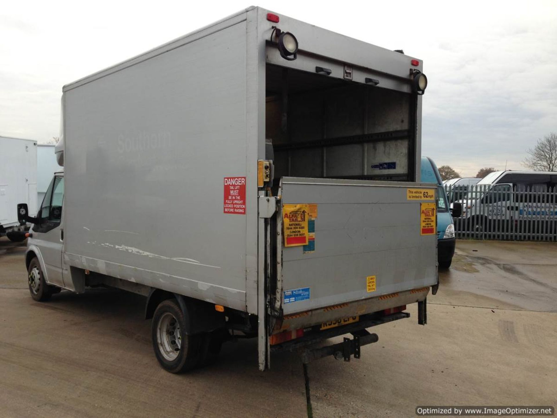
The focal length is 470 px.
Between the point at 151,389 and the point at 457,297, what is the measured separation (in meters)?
5.66

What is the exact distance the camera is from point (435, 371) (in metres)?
4.95

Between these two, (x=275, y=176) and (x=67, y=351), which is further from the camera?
(x=275, y=176)

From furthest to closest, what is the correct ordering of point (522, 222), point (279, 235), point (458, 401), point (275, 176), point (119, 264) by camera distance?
1. point (522, 222)
2. point (275, 176)
3. point (119, 264)
4. point (458, 401)
5. point (279, 235)

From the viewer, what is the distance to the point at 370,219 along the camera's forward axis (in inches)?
169

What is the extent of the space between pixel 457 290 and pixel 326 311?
5.55 meters

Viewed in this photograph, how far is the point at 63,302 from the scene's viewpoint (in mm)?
7684

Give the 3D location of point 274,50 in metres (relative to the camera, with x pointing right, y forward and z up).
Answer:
(-0.03, 3.79, 1.26)

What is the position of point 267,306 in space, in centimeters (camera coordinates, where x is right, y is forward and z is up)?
(-9, 362, -74)

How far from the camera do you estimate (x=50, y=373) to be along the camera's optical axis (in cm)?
473

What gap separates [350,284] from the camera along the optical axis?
4105mm

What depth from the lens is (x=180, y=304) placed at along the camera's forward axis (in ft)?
14.6

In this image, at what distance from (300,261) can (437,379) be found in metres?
2.18

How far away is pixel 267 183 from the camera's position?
366cm

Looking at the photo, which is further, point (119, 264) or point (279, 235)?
point (119, 264)

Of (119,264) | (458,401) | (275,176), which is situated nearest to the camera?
(458,401)

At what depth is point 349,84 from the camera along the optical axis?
5695mm

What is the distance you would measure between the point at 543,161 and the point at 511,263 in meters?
30.0

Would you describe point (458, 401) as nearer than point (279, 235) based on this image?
No

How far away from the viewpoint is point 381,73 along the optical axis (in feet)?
15.6

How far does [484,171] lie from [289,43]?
2515 inches

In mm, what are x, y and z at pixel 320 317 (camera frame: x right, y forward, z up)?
(350, 3928, -900)

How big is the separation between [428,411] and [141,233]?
3.18 metres
